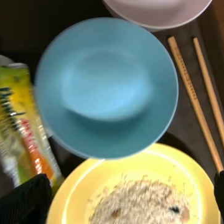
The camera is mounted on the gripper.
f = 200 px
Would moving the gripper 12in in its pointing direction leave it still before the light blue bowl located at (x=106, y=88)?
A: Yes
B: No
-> B
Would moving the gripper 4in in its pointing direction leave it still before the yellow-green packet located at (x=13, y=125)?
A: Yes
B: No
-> B
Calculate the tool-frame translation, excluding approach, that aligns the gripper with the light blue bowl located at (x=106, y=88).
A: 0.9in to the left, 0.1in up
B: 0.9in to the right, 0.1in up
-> A
